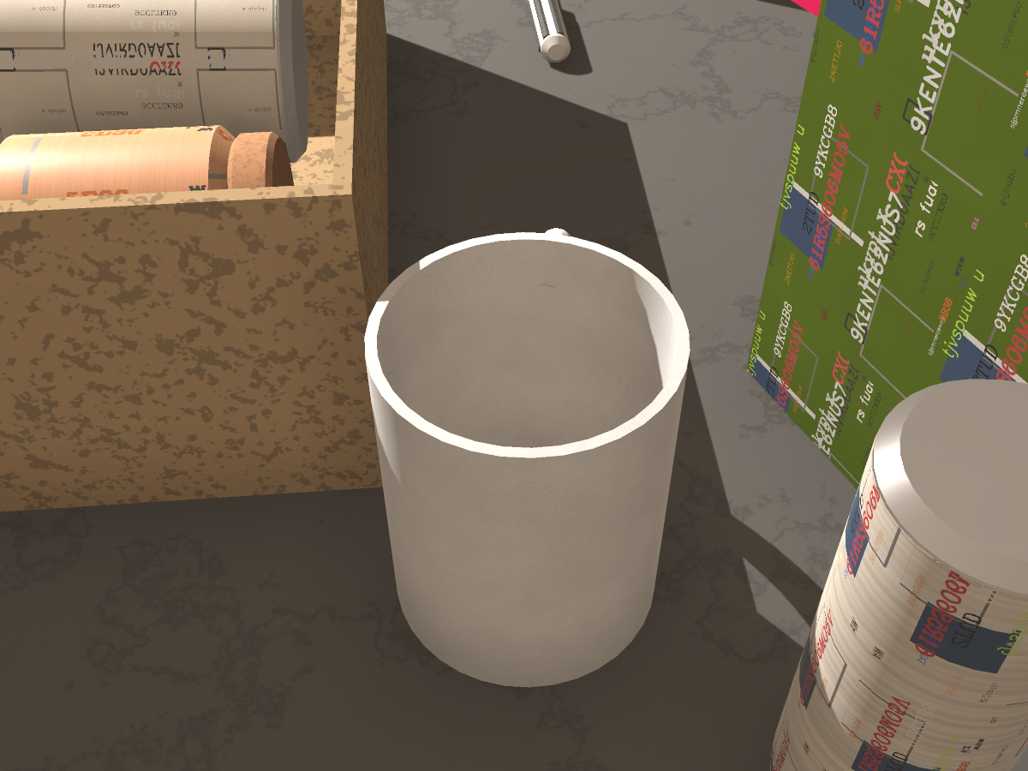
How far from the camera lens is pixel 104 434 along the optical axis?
1.159 feet

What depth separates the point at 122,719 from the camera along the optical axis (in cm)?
32.4

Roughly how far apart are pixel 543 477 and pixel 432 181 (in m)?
0.266

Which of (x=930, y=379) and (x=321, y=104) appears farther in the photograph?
(x=321, y=104)

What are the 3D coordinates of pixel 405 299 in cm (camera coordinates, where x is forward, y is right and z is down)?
(30.3, -2.9, -2.3)

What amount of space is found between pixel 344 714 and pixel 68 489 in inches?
4.81

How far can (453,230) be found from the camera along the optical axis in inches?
18.78

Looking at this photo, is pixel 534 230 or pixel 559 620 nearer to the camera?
pixel 559 620

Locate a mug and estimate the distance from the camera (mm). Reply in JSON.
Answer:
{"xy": [524, 520], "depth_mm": 274}

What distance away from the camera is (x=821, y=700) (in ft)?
0.858

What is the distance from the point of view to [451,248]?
30.9 cm

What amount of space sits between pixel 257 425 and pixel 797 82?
335mm

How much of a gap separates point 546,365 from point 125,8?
20.2 cm

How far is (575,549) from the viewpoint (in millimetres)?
285

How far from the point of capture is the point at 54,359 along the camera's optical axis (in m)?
0.329

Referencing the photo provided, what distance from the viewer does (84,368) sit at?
1.092 feet

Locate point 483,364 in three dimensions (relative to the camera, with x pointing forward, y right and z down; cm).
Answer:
(34.3, -0.9, -0.6)

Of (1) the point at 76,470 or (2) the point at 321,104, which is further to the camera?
(2) the point at 321,104
